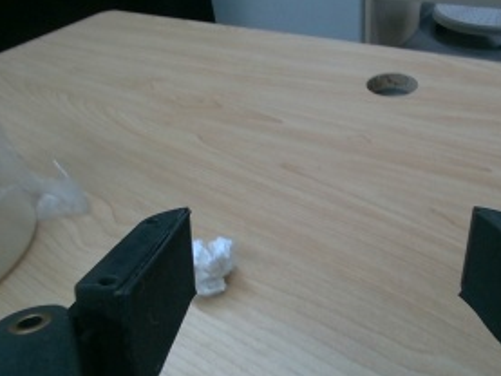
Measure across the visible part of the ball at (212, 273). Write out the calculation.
True size ~ 3.1 cm
Endpoints: (212, 241), (212, 295)
Size in the image = 295 - 241 = 54 px
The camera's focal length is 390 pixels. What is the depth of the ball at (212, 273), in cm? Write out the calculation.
Depth = focal length * true size / size in the image = 390 * 3.1 / 54 = 22.4 cm
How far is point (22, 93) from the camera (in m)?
0.46
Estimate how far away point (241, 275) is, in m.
0.24
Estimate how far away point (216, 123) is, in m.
0.36
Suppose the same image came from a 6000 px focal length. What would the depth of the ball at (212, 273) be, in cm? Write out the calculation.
Depth = focal length * true size / size in the image = 6000 * 3.1 / 54 = 344.4 cm
